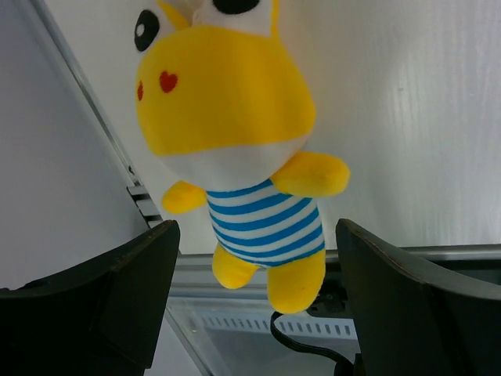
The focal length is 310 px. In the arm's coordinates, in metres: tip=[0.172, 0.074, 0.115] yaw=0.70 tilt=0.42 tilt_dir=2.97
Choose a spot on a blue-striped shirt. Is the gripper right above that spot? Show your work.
Blue-striped shirt: at (264, 226)
Going straight down, the gripper lands at: (276, 185)
Offset right in the image ≈ -0.004 m
Offset up in the image ≈ -0.025 m
Image right, in the arm's axes = (cos(yaw), sin(yaw)) = (cos(0.70), sin(0.70)) = (0.765, 0.644)
Image up, in the arm's axes = (-sin(yaw), cos(yaw)) = (-0.644, 0.765)
Move = offset right * image right + offset up * image up = -0.004 * (0.765, 0.644) + (-0.025) * (-0.644, 0.765) = (0.013, -0.022) m
New position = tip + move = (0.172, 0.074) + (0.013, -0.022) = (0.185, 0.052) m
Distance to move = sqrt(0.013^2 + (-0.022)^2) = 0.026 m
Lined up (within 0.02 m)? 0.026 >= 0.02, so no
